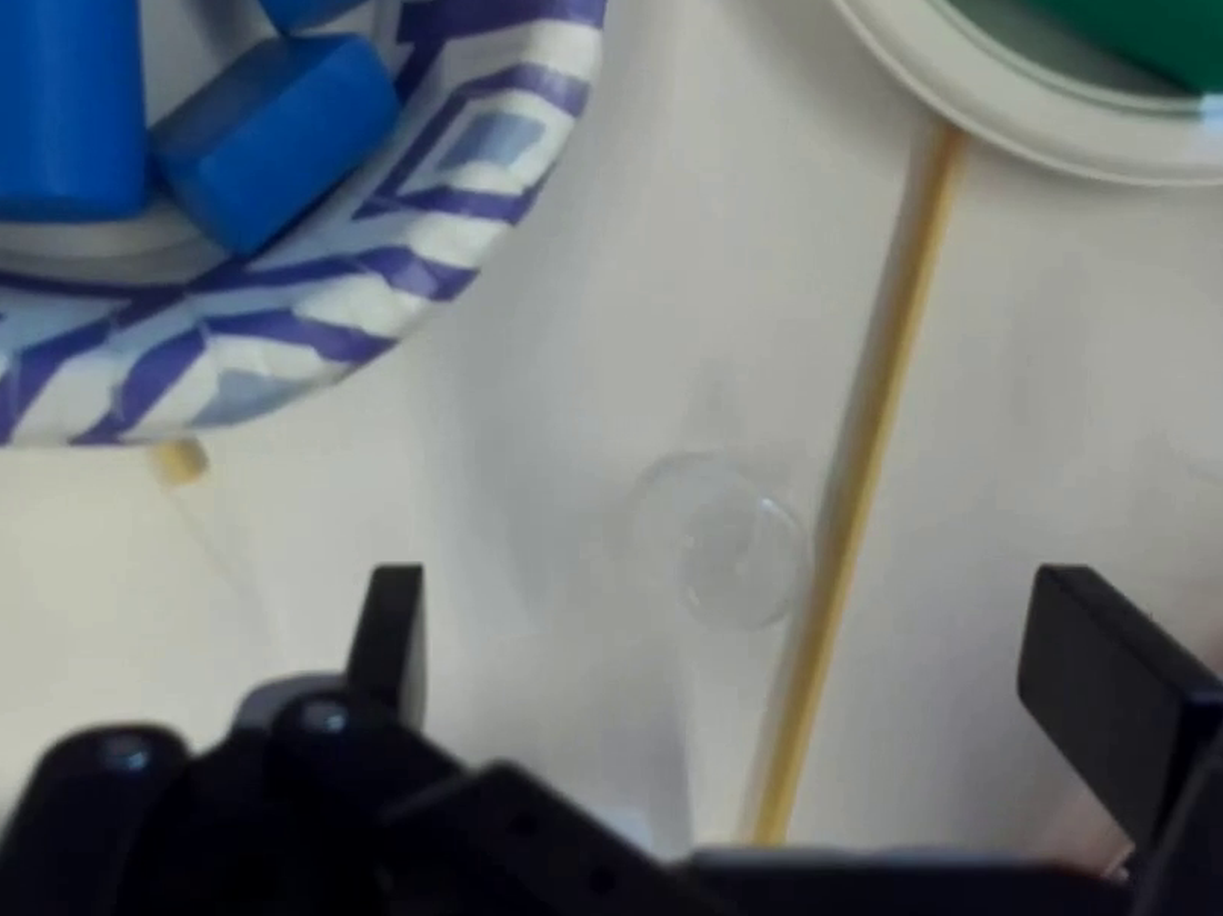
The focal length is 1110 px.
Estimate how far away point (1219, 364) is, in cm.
21.0
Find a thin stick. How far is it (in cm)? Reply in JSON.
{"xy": [879, 390], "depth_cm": 20.5}
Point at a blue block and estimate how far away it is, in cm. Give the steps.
Position in the image: (266, 140)
Endpoints: (182, 208), (373, 51)
Span in pixels = sqrt((373 - 182)**2 + (208 - 51)**2) = 247 px
True span ~ 3.4 cm
Depth = focal length * true span / span in pixels = 1110 * 3.4 / 247 = 15.3 cm
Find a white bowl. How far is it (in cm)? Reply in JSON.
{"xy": [1034, 91], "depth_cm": 18.0}
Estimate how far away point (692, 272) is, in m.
0.20
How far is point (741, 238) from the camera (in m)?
0.20
